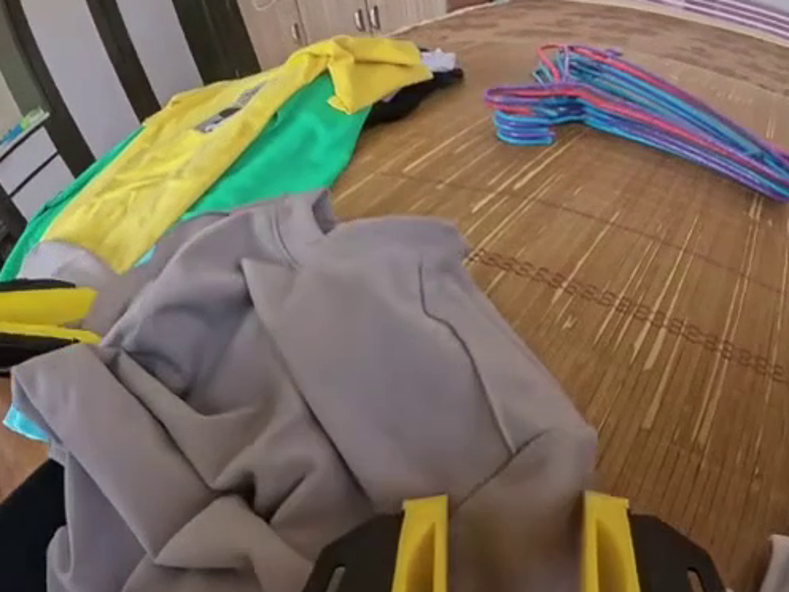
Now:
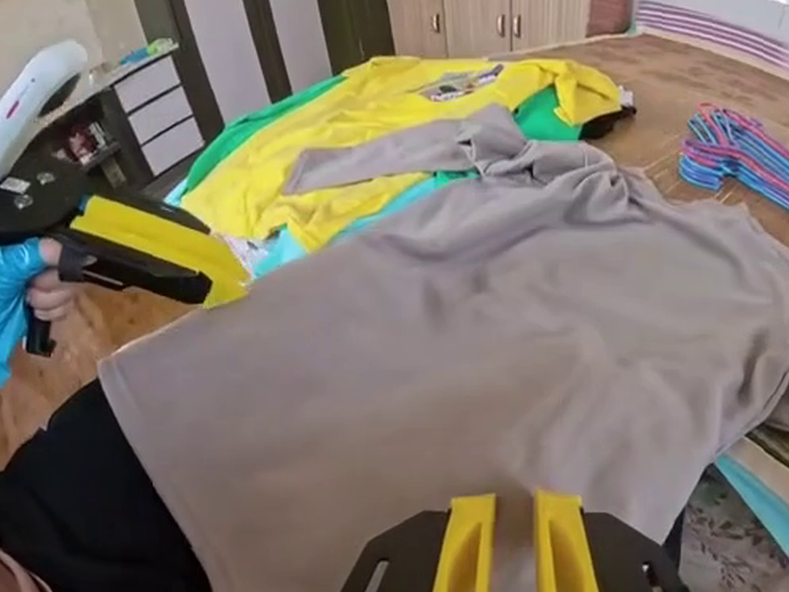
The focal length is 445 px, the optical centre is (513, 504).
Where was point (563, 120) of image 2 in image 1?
[339, 108]
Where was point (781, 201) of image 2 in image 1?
[648, 139]
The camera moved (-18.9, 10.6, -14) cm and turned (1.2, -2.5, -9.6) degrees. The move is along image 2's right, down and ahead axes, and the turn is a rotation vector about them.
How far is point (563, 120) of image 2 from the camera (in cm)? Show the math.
In image 1: (339, 108)
Lens distortion: too large to triangulate
Estimated depth ≈ 55.3 cm
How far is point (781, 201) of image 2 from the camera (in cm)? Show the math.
In image 1: (648, 139)
Lens distortion: too large to triangulate
Estimated depth ≈ 53.7 cm
